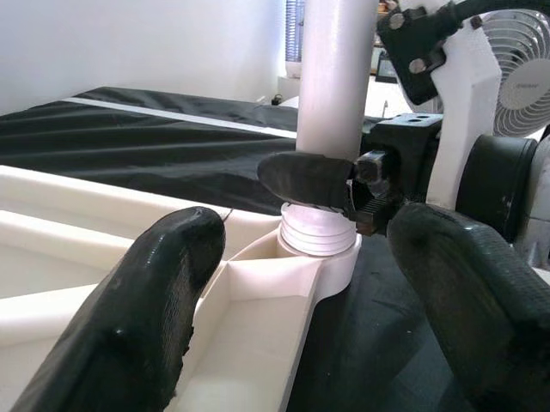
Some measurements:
What distance is the spot at [312, 165] from the camera at? Roughly is fine. -> 17 cm
For the spot at [265, 178] and the round corner socket seen at [331, 261], whose distance to the camera is larger? -> the round corner socket seen at [331, 261]
Looking at this photo, what's the depth of the spot at [349, 15]? Roughly is fine. -> 16 cm
